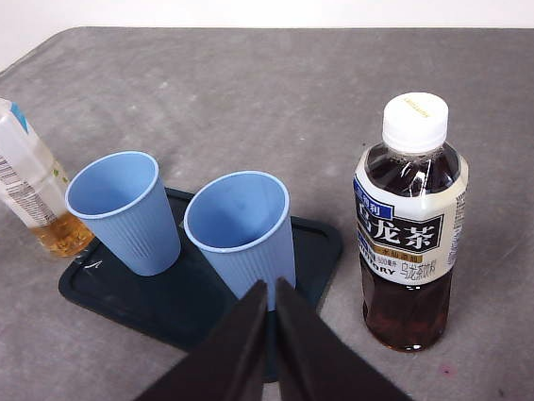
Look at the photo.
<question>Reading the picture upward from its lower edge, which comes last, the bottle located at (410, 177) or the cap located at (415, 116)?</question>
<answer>The cap</answer>
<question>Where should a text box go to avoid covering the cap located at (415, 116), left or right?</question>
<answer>Left</answer>
